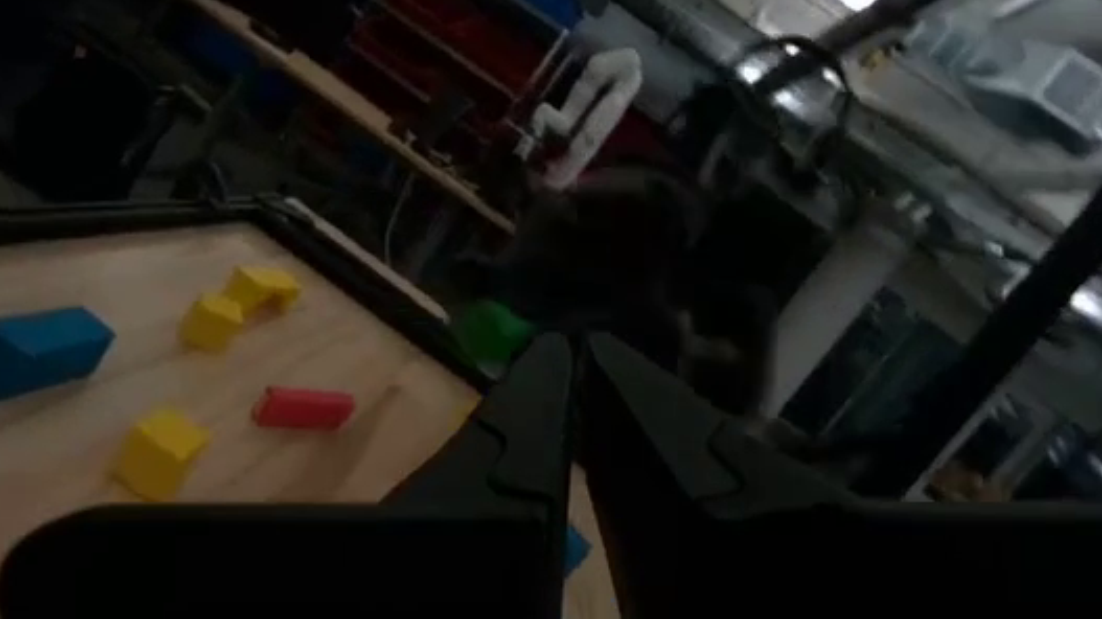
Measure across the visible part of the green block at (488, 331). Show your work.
Real size ~ 2.9 cm
Endpoints: (466, 352), (509, 312)
Apparent size = sqrt((509 - 466)**2 + (352 - 312)**2) = 59 px
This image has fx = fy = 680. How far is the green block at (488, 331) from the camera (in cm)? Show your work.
Depth = focal length * real size / apparent size = 680 * 2.9 / 59 = 33.4 cm
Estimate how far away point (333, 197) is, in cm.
361.6
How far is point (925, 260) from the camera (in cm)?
450.8
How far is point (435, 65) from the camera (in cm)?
371.2
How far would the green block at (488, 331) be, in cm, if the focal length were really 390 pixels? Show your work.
Depth = focal length * real size / apparent size = 390 * 2.9 / 59 = 19.2 cm
